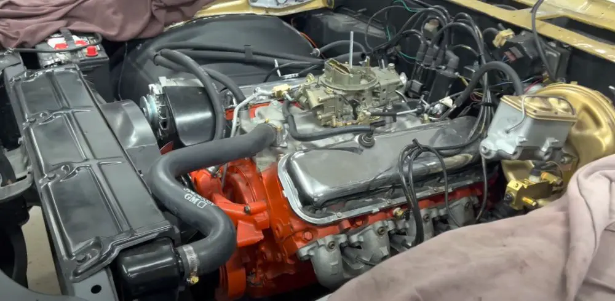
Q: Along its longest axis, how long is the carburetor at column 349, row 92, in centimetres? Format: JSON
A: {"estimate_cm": 22.4}
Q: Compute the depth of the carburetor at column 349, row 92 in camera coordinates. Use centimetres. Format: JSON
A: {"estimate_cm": 144.6}
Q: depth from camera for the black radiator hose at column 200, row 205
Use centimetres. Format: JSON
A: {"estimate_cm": 120.0}
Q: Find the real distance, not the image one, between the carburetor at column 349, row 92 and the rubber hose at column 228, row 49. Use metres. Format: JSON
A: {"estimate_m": 0.487}
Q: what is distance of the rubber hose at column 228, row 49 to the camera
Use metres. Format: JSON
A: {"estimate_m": 1.820}
